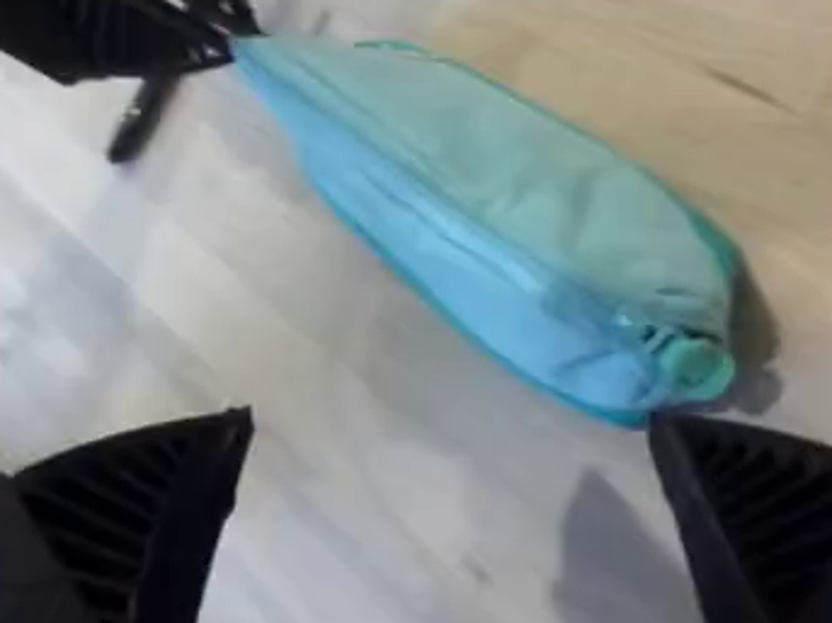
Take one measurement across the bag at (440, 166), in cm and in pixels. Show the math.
Actual size ~ 21.0 cm
Endpoints: (267, 36), (729, 383)
Apparent size = sqrt((729 - 267)**2 + (383 - 36)**2) = 578 px
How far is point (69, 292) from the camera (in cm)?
52.1
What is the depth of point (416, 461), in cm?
38.0
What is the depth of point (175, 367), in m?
0.464
